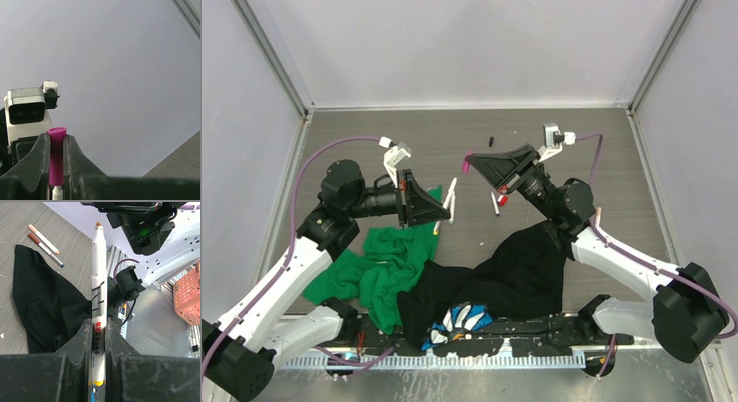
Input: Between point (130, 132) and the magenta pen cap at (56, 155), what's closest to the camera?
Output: magenta pen cap at (56, 155)
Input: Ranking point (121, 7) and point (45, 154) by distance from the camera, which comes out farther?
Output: point (121, 7)
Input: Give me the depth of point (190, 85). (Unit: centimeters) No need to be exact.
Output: 84
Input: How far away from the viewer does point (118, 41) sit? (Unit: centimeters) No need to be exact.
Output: 77
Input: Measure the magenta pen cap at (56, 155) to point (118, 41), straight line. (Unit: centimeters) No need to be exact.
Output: 71
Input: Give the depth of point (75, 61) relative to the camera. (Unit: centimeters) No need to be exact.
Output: 75
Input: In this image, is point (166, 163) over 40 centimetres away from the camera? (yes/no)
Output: Yes
